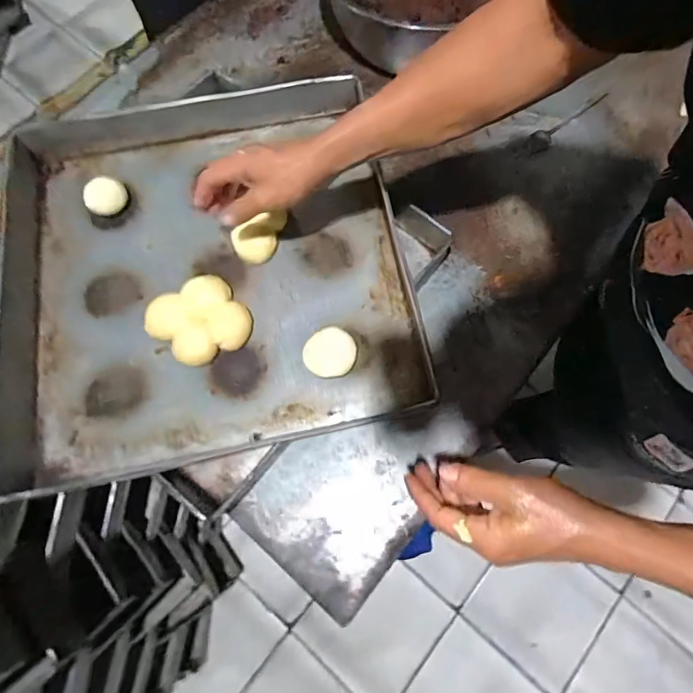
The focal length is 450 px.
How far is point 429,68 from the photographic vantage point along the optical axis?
377 mm

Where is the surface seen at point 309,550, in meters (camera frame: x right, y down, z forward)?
(-0.040, 0.237, 0.551)

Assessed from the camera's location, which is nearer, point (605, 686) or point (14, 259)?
point (14, 259)

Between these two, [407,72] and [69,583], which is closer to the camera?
[407,72]

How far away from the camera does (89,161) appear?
64.0cm

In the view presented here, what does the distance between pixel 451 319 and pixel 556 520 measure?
0.32 metres

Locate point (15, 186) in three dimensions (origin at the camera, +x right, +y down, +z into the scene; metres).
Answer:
(-0.400, -0.198, 0.578)

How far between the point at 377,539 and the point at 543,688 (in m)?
0.96

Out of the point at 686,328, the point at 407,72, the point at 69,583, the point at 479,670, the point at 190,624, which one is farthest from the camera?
the point at 479,670

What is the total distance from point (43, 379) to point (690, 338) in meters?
0.66

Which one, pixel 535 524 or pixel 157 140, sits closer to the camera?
pixel 535 524

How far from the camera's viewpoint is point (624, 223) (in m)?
0.60

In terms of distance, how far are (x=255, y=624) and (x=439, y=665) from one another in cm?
53.3

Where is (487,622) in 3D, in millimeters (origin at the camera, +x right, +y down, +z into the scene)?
(367, 701, 1167)

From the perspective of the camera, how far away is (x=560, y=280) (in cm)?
59.9

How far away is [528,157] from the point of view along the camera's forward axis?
0.66 m

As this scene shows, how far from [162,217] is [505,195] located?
493mm

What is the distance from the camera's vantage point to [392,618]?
4.007 ft

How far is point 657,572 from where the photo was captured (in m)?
0.32

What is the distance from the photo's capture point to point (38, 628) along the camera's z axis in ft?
2.13

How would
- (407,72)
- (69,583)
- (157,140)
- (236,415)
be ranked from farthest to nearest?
1. (69,583)
2. (157,140)
3. (236,415)
4. (407,72)

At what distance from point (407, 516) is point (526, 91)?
1.542 feet

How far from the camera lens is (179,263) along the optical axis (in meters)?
0.61
